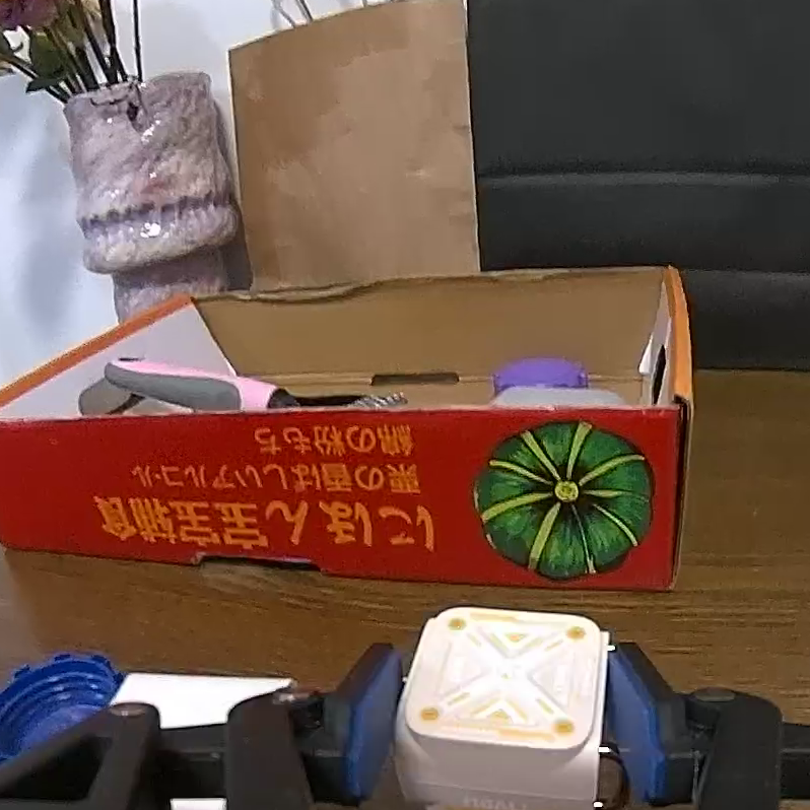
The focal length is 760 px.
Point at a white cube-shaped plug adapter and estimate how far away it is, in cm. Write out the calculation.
Pixel: (496, 668)
Edge pixels: (397, 711), (604, 726)
Apparent span = sqrt((604 - 397)**2 + (726 - 711)**2) = 208 px
True span ~ 3.5 cm
Depth = focal length * true span / apparent span = 760 * 3.5 / 208 = 12.8 cm
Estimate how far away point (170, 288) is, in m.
0.535
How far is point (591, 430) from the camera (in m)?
0.231
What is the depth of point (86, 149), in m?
0.468
